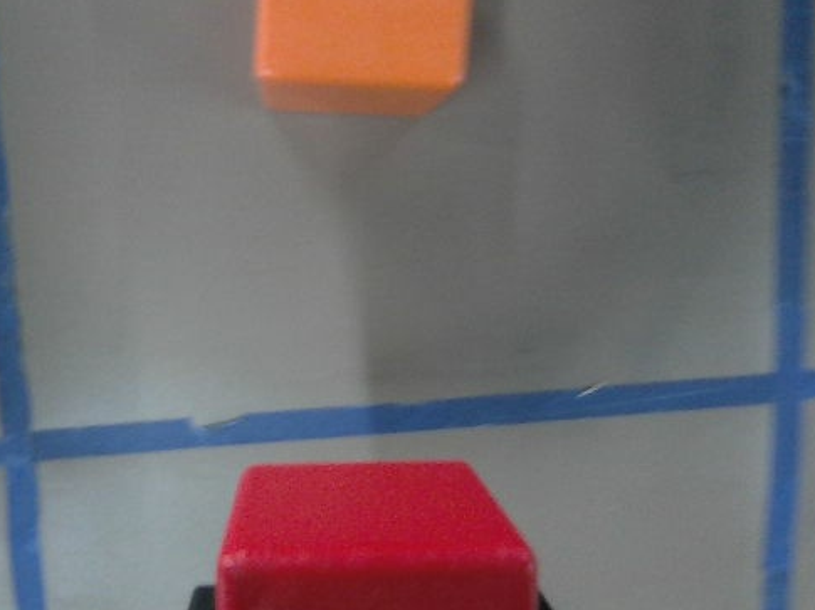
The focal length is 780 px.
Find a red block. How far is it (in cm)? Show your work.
Pixel: (378, 582)
Edges: (217, 604), (536, 604)
Size in pixels = 536 - 217 = 319 px
Physical size ~ 4.9 cm
Depth = focal length * physical size / size in pixels = 780 * 4.9 / 319 = 12.0 cm
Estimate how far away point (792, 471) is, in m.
0.25
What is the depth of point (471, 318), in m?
0.24
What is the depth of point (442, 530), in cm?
12.9
